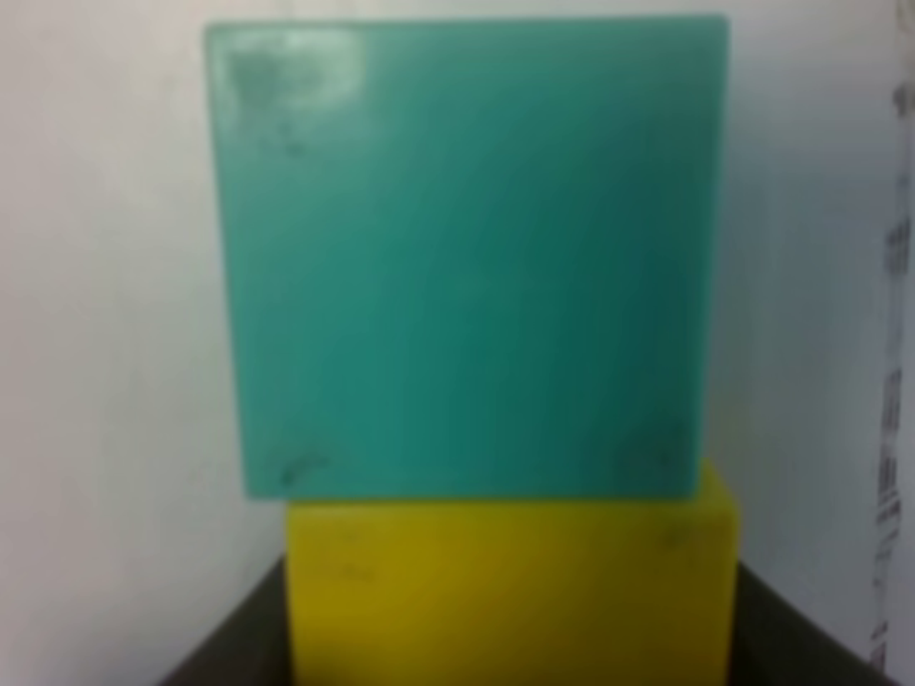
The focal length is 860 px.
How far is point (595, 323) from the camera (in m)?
0.075
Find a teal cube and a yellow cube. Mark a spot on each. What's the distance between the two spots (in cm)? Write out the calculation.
Teal cube: at (466, 259), depth ≈ 7.4 cm
Yellow cube: at (508, 595), depth ≈ 8.3 cm
Difference across the image ≈ 3.1 cm
Depth difference = 8.3 - 7.4 = 0.9 cm
Straight-line distance = √(difference across the image² + depth difference²) = √(3.1² + 0.9²) = 3.2 cm
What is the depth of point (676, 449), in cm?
7.9
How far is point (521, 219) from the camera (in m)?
0.073
